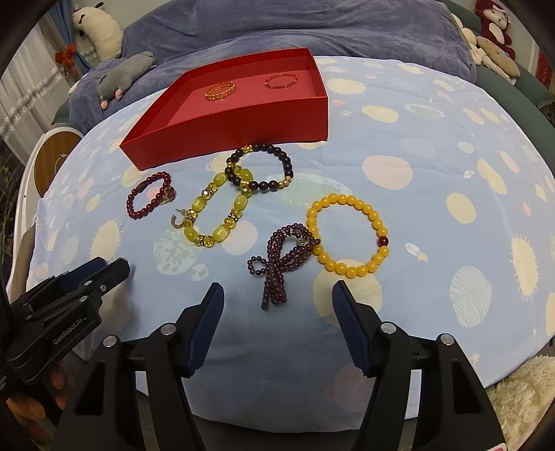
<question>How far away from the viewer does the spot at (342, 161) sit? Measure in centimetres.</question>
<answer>roughly 18.3 centimetres</answer>
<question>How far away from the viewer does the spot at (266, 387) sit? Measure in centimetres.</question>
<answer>roughly 10.8 centimetres</answer>
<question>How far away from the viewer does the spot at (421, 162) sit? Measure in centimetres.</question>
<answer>roughly 17.0 centimetres</answer>
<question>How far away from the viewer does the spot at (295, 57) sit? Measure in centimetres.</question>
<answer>roughly 28.8 centimetres</answer>
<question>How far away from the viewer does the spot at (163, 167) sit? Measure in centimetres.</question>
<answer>roughly 22.4 centimetres</answer>
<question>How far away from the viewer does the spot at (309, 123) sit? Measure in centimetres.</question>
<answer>roughly 18.0 centimetres</answer>
